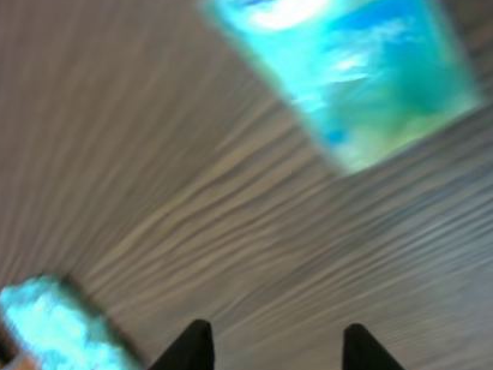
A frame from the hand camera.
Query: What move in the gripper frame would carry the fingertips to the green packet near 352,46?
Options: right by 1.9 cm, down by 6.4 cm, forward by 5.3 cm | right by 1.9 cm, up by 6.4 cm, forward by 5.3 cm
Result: right by 1.9 cm, up by 6.4 cm, forward by 5.3 cm
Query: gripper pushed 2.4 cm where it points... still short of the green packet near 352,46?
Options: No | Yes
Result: Yes
